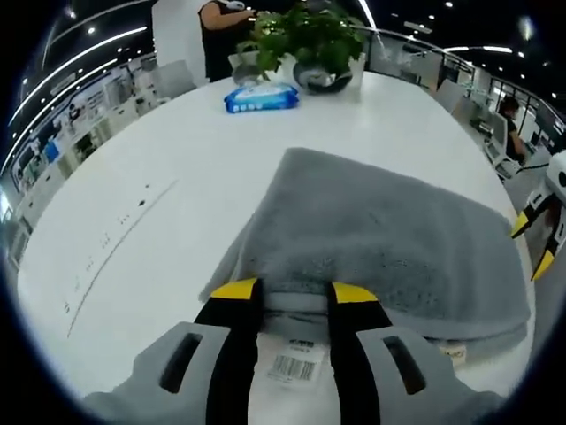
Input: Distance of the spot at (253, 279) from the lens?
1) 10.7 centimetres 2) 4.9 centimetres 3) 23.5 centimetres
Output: 1
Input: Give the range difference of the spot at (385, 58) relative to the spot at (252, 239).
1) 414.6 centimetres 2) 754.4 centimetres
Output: 1
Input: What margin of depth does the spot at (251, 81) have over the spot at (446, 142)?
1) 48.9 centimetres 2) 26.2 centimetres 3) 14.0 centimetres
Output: 2
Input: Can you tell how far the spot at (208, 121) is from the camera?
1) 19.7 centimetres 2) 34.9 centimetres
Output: 2
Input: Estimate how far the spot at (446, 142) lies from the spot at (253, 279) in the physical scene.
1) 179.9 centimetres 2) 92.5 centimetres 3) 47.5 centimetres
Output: 3
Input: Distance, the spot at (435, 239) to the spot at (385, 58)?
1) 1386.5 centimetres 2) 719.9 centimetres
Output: 2
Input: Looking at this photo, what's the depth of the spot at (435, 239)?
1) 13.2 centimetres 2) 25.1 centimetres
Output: 1
